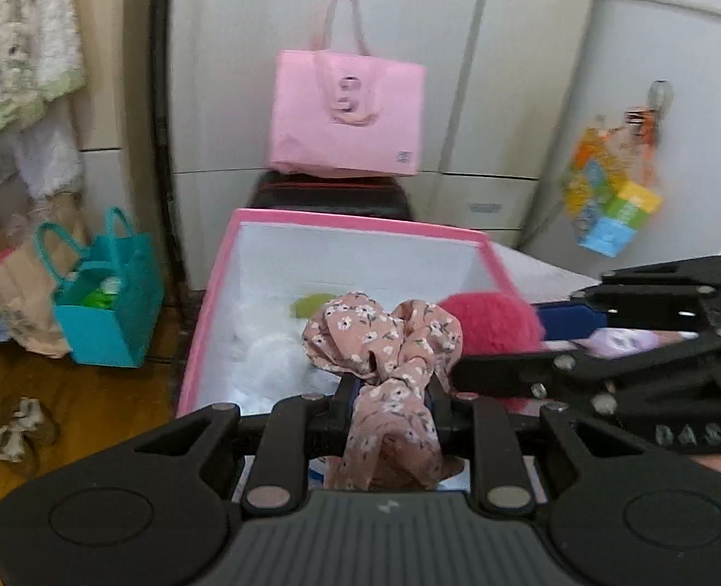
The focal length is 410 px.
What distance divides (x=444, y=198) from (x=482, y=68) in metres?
0.389

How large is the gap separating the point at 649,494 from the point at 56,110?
3.795ft

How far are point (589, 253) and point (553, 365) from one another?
1016 millimetres

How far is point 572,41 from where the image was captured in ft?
2.841

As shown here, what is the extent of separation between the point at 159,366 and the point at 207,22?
89.5 cm

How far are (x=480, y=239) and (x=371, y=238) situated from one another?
0.092m

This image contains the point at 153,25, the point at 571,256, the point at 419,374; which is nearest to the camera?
the point at 419,374

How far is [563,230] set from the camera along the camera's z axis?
109.4cm

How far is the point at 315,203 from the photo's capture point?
2.743 ft

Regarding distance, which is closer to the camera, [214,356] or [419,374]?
[419,374]

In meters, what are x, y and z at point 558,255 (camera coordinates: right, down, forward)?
(0.588, -0.111, 1.119)

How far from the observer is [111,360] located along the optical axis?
81.6cm

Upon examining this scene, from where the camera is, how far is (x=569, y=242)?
1.067m

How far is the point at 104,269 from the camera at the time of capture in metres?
0.838

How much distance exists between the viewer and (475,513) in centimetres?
5.5

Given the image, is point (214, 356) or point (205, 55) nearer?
point (214, 356)

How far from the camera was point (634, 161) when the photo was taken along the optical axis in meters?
0.732

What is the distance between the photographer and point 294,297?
359 mm

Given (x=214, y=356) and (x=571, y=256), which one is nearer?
(x=214, y=356)

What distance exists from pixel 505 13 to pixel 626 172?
1.631 ft

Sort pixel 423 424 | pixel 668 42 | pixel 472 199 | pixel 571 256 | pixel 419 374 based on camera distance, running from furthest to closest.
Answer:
pixel 472 199 > pixel 571 256 > pixel 668 42 > pixel 419 374 > pixel 423 424

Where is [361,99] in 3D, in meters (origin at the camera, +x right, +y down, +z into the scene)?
(-0.002, -0.405, 0.793)

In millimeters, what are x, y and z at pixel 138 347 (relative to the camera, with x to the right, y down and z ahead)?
(-520, 128, 853)
